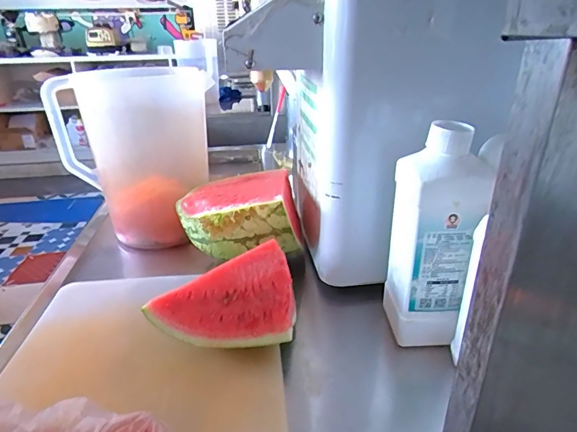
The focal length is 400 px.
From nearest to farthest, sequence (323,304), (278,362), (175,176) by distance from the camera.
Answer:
(278,362), (323,304), (175,176)

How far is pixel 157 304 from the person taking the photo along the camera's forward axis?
431 millimetres

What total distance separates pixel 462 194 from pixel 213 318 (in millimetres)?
277

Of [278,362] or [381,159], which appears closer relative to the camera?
[278,362]

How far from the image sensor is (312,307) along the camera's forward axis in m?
0.597

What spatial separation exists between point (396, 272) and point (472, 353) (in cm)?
18.2

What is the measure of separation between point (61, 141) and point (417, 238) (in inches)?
21.17

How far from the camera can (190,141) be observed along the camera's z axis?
0.659 m

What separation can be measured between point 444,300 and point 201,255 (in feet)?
1.382

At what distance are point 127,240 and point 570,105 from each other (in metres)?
0.629

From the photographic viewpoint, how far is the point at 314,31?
1.409 ft

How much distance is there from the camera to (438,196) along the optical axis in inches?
14.62

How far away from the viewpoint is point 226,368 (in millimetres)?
428

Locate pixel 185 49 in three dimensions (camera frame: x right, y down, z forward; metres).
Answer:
(-0.513, -0.834, 2.024)

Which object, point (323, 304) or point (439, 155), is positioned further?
point (323, 304)

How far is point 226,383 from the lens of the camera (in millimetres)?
414

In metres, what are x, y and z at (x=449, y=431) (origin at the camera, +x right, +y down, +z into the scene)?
(0.120, 0.162, 0.303)

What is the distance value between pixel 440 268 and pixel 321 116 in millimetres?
222

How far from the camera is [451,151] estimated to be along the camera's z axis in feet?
1.230

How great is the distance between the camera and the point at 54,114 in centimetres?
60.2

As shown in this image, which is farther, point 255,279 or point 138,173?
point 138,173

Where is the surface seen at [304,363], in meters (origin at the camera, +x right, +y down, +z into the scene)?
(0.024, 0.221, 0.606)

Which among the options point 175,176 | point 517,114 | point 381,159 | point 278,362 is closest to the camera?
point 517,114
